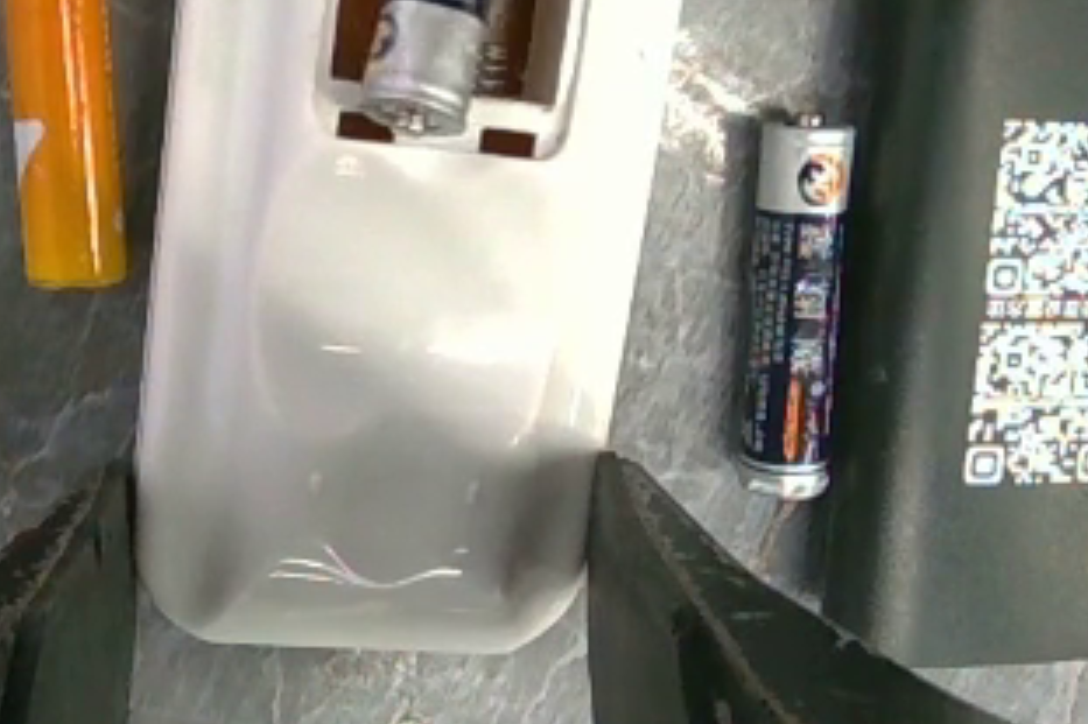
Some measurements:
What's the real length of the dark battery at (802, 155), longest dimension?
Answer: 4.2 centimetres
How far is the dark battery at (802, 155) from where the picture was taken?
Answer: 14.7 centimetres
